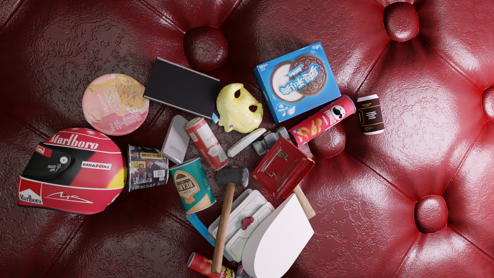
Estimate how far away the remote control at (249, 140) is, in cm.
113.2
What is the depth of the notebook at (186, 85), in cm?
106.9
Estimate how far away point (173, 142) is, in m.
1.052
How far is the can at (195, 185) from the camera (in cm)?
107.7
